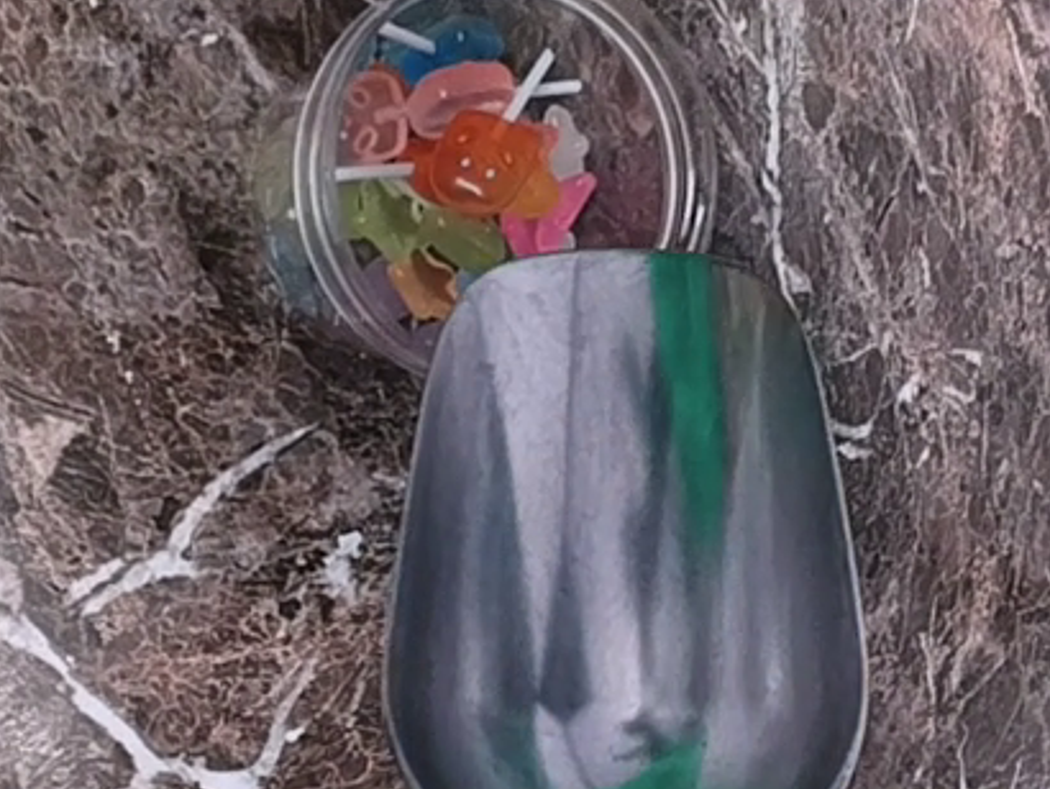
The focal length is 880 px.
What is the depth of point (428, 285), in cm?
19.1
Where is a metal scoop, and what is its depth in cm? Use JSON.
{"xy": [626, 703], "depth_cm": 10.5}
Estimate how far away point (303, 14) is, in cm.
17.2
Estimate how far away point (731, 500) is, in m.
0.118
